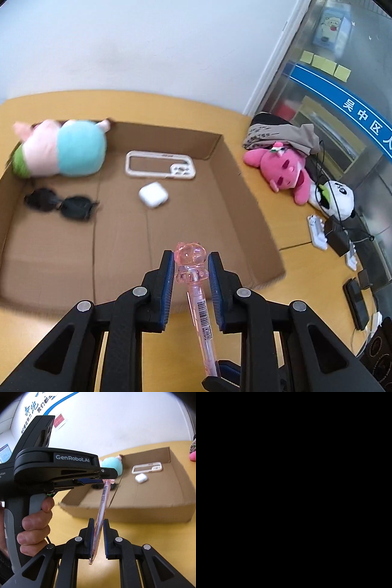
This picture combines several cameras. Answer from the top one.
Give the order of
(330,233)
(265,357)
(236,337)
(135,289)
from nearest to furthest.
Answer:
(265,357) → (135,289) → (236,337) → (330,233)

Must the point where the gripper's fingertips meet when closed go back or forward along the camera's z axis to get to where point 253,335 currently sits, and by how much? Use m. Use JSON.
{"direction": "back", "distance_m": 0.079}

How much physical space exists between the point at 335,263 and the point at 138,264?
526 mm

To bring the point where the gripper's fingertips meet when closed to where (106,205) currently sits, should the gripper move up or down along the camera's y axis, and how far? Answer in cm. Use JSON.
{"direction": "up", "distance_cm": 2.9}

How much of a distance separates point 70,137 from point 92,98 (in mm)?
474

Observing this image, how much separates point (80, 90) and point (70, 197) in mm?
669

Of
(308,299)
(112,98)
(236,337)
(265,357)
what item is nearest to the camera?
(265,357)

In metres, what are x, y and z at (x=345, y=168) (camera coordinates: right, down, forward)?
(0.611, -0.124, 0.573)

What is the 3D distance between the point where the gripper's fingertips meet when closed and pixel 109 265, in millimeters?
164

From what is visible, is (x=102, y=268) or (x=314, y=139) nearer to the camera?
(x=102, y=268)

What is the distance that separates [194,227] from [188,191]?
87mm

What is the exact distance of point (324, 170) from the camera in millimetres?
669

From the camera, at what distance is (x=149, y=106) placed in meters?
0.633

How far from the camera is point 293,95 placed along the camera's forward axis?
0.783 m

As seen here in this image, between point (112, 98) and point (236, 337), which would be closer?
point (236, 337)

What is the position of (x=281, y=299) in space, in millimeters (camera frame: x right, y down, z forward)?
(164, 190, 282)

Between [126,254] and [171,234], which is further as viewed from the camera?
[171,234]

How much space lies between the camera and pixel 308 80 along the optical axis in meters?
0.659

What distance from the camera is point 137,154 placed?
15.49 inches

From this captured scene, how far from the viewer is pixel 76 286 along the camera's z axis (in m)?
0.189

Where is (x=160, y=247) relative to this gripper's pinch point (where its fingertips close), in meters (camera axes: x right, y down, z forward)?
(-0.051, 0.037, 0.149)

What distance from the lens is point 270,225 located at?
1.336 feet

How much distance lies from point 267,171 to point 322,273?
0.321 m

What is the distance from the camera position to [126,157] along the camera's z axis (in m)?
0.386

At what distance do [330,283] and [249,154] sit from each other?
442 mm

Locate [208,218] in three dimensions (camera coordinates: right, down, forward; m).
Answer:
(0.023, 0.043, 0.349)

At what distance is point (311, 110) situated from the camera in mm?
697
